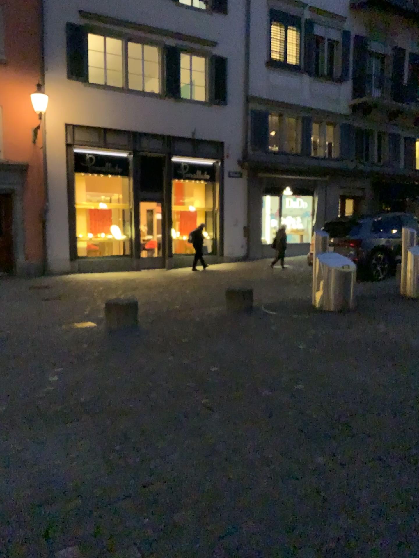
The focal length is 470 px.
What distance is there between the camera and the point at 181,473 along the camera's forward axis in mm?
2578

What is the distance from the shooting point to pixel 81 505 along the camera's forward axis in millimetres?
2289

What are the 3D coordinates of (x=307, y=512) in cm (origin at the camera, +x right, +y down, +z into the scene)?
(46, 112, 219)

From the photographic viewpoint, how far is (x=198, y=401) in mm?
3758

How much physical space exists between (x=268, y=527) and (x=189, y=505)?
15.9 inches

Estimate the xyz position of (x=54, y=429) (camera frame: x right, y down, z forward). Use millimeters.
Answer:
(-1066, 1084, 3234)

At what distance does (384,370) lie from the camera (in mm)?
4312

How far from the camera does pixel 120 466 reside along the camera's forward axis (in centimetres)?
268

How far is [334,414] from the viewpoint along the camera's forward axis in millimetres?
3371

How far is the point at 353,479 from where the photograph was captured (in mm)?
2469

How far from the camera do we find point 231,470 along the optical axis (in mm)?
2590

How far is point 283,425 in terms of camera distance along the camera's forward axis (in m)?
3.21

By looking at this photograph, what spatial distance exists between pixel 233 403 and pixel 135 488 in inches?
54.2

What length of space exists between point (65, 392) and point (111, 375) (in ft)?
1.92

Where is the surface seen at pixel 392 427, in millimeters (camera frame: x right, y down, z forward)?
(1229, 1031, 3119)
